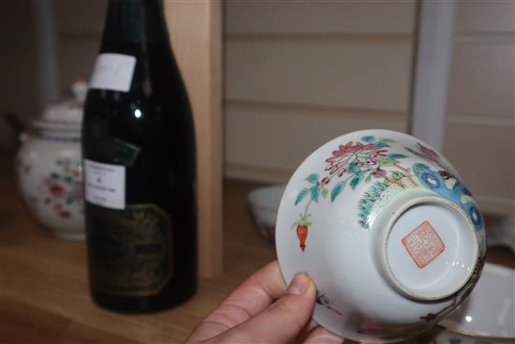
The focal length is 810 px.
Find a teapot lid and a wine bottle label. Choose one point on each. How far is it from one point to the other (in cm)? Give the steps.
Teapot lid: pixel (68, 107), depth ~ 77.7 cm
Wine bottle label: pixel (130, 249), depth ~ 65.6 cm
Gap in the image plane ~ 14.8 cm
Depth gap = 77.7 - 65.6 = 12.1 cm
Distance = sqrt(gap in the image plane**2 + depth gap**2) = sqrt(14.8**2 + 12.1**2) = 19.1 cm
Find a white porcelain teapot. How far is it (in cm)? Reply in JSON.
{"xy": [55, 168], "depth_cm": 77.2}
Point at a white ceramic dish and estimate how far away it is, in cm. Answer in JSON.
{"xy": [265, 209], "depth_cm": 76.7}
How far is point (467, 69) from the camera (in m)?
0.843
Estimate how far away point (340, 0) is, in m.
0.772
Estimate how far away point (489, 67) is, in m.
0.841
